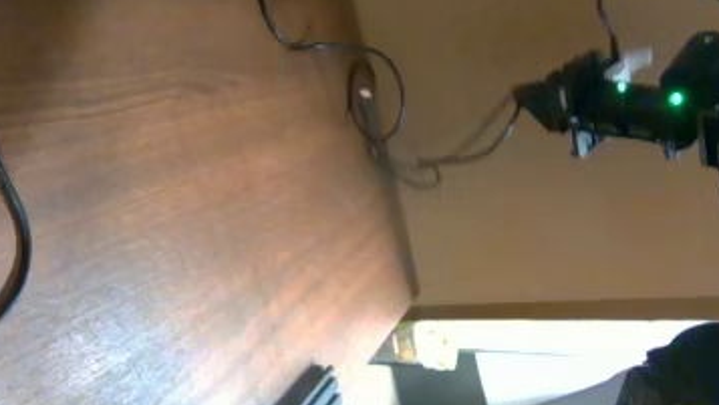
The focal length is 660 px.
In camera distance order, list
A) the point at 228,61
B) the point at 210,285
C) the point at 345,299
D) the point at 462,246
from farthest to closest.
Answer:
the point at 462,246 > the point at 345,299 > the point at 228,61 > the point at 210,285

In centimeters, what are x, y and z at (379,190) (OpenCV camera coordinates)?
(2.8, -1.9, 96.7)

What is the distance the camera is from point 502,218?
97.1cm

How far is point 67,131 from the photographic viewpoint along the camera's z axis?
457 mm

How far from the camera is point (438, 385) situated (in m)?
2.90

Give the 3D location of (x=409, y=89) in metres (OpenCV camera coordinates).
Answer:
(0.074, -0.169, 0.980)

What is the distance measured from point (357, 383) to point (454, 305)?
10.28 inches

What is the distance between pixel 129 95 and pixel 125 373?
0.22 meters

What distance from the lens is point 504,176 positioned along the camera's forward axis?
955 millimetres

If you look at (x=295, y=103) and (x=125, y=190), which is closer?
(x=125, y=190)

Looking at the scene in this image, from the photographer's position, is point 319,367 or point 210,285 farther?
point 319,367

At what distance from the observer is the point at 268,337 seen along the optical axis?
0.66 m

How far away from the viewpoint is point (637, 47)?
2.775 ft

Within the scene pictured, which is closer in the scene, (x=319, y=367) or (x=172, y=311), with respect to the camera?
(x=172, y=311)

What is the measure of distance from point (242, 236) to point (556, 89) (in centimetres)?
36.2

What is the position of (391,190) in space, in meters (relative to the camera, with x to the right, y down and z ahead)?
(0.047, -0.020, 1.008)

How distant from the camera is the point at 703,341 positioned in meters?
0.47

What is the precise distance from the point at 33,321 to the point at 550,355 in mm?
2522

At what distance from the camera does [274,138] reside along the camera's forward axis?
2.354 feet

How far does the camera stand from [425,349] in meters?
2.66

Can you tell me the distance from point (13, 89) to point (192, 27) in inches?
8.61

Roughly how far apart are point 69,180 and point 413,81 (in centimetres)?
61.8

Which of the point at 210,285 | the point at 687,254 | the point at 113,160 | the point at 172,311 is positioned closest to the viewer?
the point at 113,160
